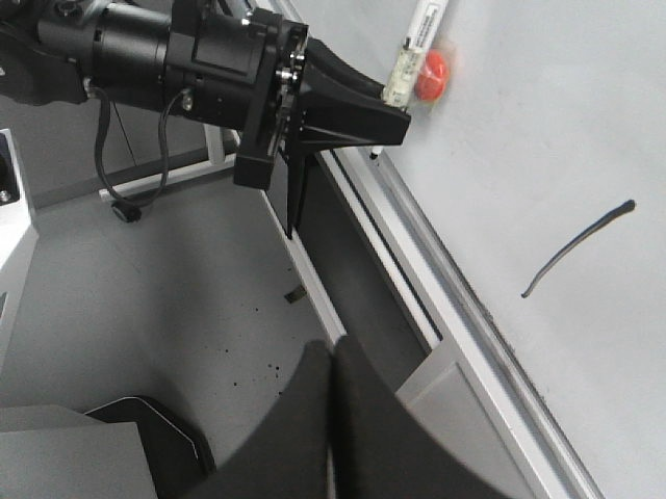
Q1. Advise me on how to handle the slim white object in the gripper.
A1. Hold it firmly around its body without squeezing too hard, and keep its tip from bumping the white surface by accident.

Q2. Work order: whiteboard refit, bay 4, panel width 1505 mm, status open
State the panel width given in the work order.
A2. 1505 mm

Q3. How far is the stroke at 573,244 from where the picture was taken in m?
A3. 0.246 m

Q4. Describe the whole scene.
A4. A black robotic gripper reaches in from the upper left and holds a slim white object against a large white surface. The surface has a short black line on it and a metal-looking edge. Below and to the left is a grey floor, with parts of other objects at the edges of the view.

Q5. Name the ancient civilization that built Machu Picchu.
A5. The Inca

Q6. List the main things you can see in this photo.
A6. A black robot gripper, a white marker-like stick in its grip, a rounded red object, a white surface with a short black mark, and a grey floor.

